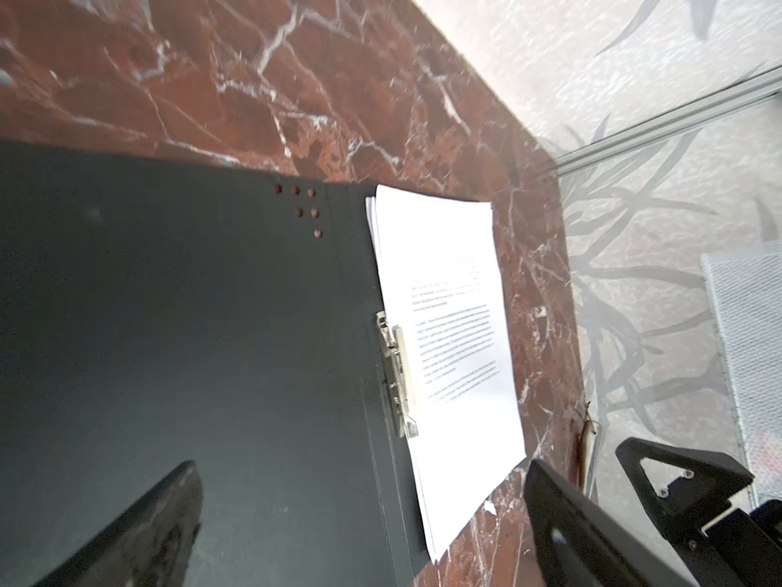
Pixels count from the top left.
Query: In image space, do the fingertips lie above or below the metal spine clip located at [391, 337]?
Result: In the image, the fingertips are below the metal spine clip located at [391, 337].
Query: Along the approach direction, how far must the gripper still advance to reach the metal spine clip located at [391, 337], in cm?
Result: The metal spine clip located at [391, 337] is 17.5 cm ahead.
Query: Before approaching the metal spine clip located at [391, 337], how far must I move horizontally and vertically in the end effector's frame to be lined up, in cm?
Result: To line the gripper up with the metal spine clip located at [391, 337] in its own frame, it should move 2.8 cm right and 7.1 cm down.
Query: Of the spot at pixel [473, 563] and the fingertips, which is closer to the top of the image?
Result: The fingertips are closer to the top edge than the spot at pixel [473, 563].
